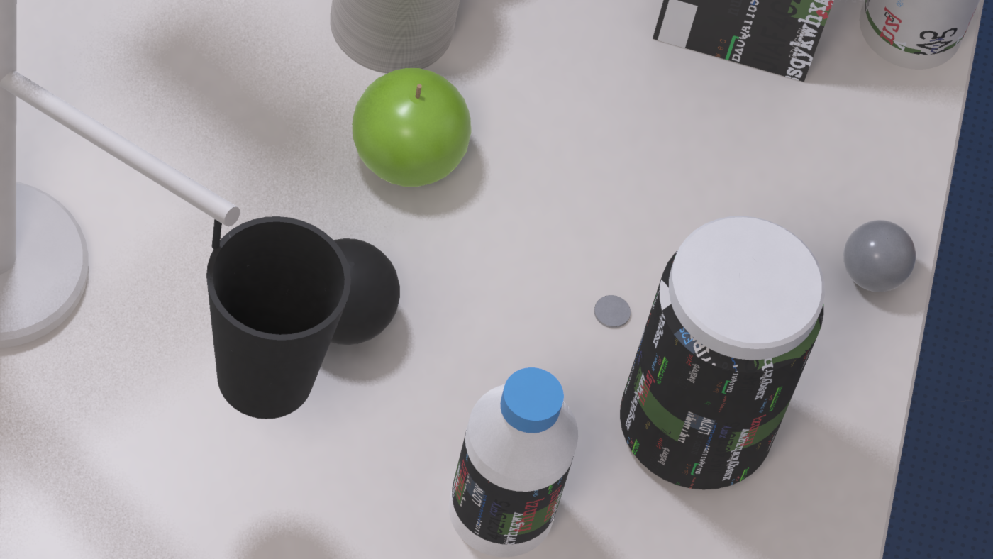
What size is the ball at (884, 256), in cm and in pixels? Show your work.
Physical size ≈ 3.9 cm
Endpoints: (843, 256), (915, 256)
Apparent size = 915 - 843 = 72 px
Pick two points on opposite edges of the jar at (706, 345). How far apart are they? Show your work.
Physical size ≈ 8.2 cm
Endpoints: (647, 321), (796, 383)
Apparent size = √((796 - 647)² + (383 - 321)²) = 161 px
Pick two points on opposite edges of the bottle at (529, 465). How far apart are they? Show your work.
Physical size ≈ 5.5 cm
Endpoints: (461, 446), (567, 477)
Apparent size = √((567 - 461)² + (477 - 446)²) = 110 px
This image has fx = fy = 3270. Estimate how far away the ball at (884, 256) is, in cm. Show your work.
Distance from the camera = focal length · physical size / apparent size = 3270 · 3.9 / 72 = 177.1 cm
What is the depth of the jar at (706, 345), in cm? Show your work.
Distance from the camera = focal length · physical size / apparent size = 3270 · 8.2 / 161 = 166.5 cm
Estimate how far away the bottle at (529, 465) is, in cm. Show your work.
Distance from the camera = focal length · physical size / apparent size = 3270 · 5.5 / 110 = 163.5 cm
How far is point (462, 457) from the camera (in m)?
1.659
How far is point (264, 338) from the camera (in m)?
1.516
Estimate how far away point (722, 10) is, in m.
1.846
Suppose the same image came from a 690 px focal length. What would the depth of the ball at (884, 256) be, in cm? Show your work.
Distance from the camera = focal length · physical size / apparent size = 690 · 3.9 / 72 = 37.4 cm
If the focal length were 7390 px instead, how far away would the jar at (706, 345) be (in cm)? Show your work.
Distance from the camera = focal length · physical size / apparent size = 7390 · 8.2 / 161 = 376.4 cm
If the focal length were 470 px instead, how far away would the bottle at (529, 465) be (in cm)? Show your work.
Distance from the camera = focal length · physical size / apparent size = 470 · 5.5 / 110 = 23.5 cm
